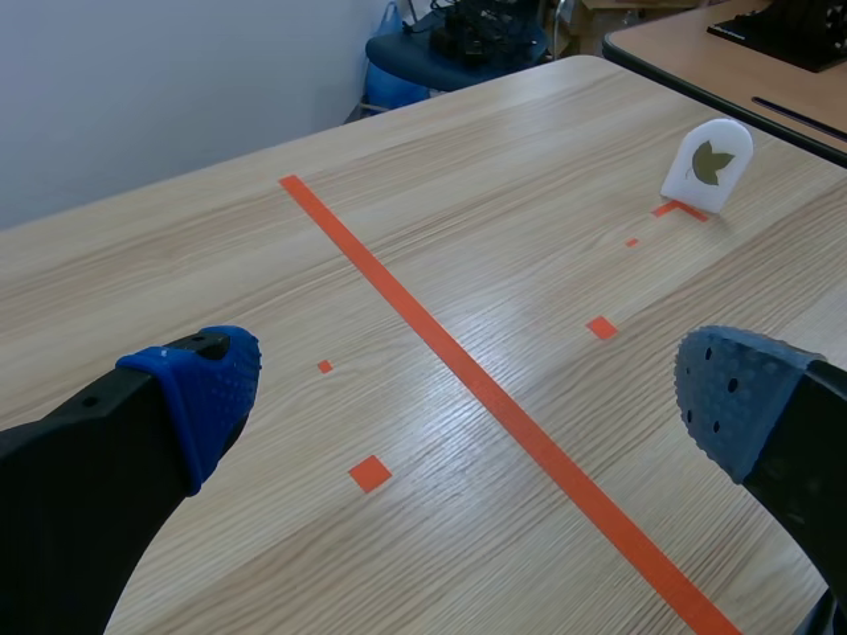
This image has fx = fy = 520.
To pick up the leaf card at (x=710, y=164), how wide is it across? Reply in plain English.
The physical width of the leaf card at (x=710, y=164) comes out to 6.2 cm.

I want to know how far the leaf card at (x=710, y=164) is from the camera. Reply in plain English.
From where the picture was taken, the leaf card at (x=710, y=164) is about 49.9 cm away.

